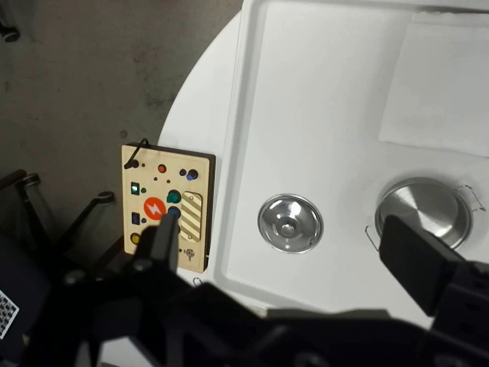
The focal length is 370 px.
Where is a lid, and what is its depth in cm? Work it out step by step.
Location: (290, 220)
Edge pixels: (258, 223), (322, 223)
Size in pixels = 322 − 258 = 64 px
Physical size ≈ 9.4 cm
Distance from the camera = focal length × physical size ÷ size in pixels = 370 × 9.4 ÷ 64 = 54.3 cm
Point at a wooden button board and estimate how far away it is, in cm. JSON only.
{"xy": [167, 180], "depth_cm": 58.7}
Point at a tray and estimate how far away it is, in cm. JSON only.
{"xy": [319, 47], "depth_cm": 46.7}
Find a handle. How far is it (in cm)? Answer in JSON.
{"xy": [482, 208], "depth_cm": 44.9}
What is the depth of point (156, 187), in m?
0.601
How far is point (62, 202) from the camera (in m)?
1.772
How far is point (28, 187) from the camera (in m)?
1.816
